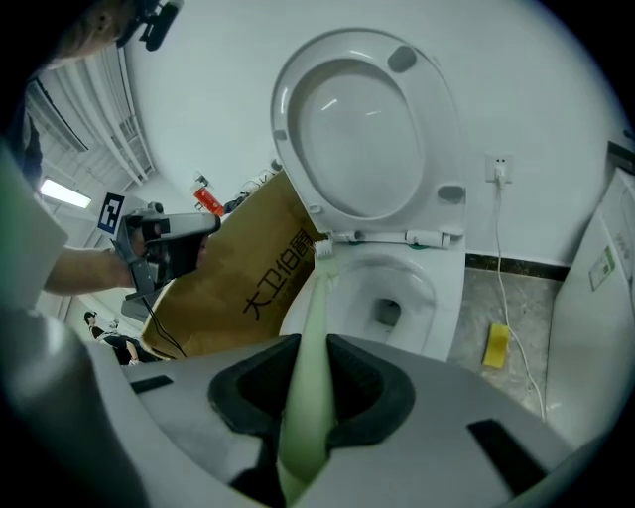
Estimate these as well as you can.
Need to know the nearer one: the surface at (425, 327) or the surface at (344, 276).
The surface at (425, 327) is closest.

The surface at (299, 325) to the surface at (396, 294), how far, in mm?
I'd say 285 mm.

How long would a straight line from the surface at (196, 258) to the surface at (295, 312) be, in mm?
They're about 257 mm apart.

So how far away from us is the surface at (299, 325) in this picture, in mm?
Depth: 355 mm.

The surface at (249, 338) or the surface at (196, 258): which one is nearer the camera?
The closer one is the surface at (196, 258).

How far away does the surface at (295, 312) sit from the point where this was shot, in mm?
Estimated at 373 mm.

